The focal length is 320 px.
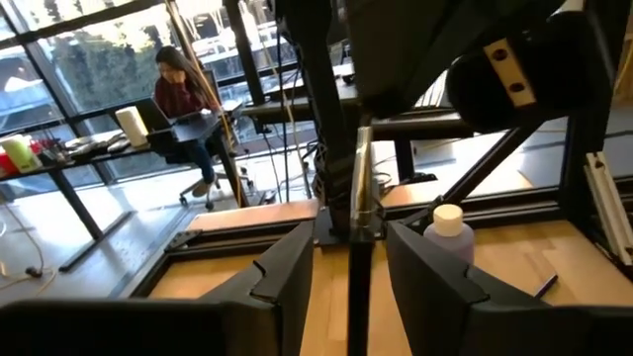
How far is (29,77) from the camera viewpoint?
325.9cm

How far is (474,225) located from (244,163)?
2766 mm

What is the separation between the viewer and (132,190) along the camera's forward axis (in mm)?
3475

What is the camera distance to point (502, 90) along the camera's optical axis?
0.516 feet

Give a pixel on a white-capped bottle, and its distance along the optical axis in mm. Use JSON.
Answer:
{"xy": [447, 222], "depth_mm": 317}

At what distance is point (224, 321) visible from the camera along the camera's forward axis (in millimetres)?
35

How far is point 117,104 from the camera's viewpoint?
131.59 inches

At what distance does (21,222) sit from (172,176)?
157.5cm

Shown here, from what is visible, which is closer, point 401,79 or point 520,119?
point 401,79

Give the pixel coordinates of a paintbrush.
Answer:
(360,178)

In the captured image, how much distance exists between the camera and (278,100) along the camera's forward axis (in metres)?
1.094

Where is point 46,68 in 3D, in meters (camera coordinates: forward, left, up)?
(3.215, 2.767, 1.142)

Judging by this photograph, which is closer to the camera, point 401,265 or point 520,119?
point 401,265

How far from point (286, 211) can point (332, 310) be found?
0.948 ft

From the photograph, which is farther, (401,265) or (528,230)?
(528,230)

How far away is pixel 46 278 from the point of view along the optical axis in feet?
7.491

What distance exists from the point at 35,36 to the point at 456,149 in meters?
4.049

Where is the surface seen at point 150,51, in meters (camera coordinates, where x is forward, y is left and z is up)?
(3.100, 1.647, 1.263)

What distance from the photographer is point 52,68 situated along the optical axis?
3.213m
